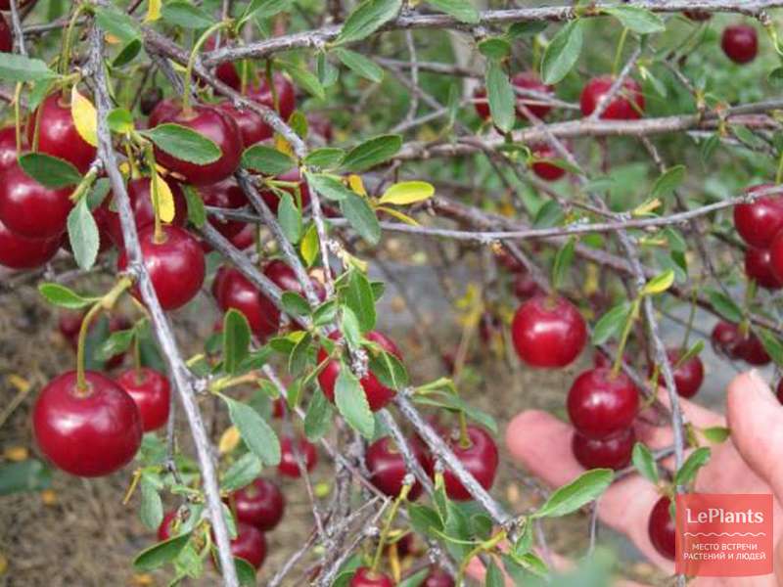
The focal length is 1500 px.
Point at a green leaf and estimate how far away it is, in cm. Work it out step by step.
Position in the image: (184, 144)
Opposite edges: (140, 131), (219, 157)
Size in the image = √((219 - 140)² + (157 - 131)²) = 83 px
Physical size ≈ 1.8 cm
Depth = focal length · physical size / size in the image = 1500 · 1.8 / 83 = 32.5 cm
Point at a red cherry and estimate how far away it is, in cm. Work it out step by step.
Position in the image: (86, 425)
Opposite edges: (37, 399), (136, 450)
Size in the image = √((136 - 37)² + (450 - 399)²) = 111 px
Physical size ≈ 2.4 cm
Depth = focal length · physical size / size in the image = 1500 · 2.4 / 111 = 32.4 cm
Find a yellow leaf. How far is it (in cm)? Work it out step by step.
Position in the image: (84, 116)
Opposite edges: (73, 86), (94, 146)
Size in the image = √((94 - 73)² + (146 - 86)²) = 64 px
Physical size ≈ 1.4 cm
Depth = focal length · physical size / size in the image = 1500 · 1.4 / 64 = 32.8 cm
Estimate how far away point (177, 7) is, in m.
0.368
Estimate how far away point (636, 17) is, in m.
0.365
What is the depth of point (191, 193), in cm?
35.4
